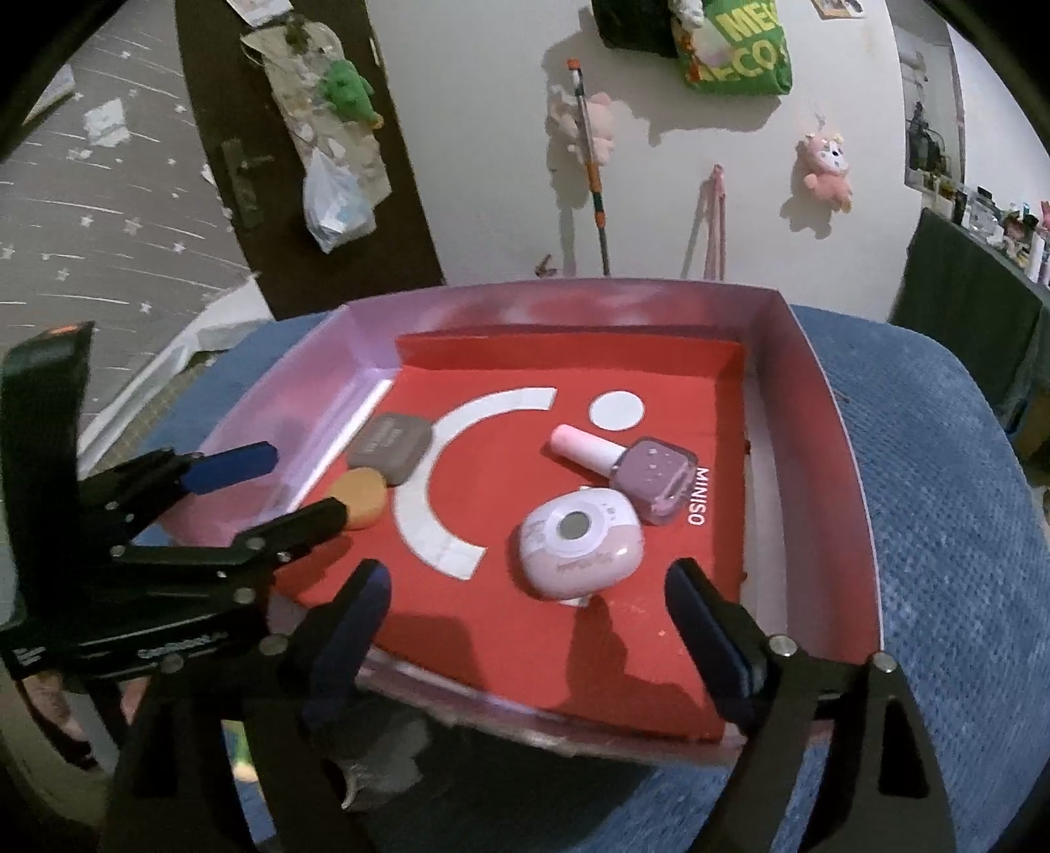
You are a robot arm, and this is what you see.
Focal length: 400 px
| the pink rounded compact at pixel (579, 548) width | 5 cm. |
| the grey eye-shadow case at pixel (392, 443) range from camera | 23 cm. |
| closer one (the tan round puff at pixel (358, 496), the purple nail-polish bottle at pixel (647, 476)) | The purple nail-polish bottle. |
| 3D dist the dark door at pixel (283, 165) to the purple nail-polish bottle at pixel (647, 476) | 116 cm. |
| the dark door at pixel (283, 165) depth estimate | 70 cm. |
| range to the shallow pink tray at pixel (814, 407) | 14 cm. |
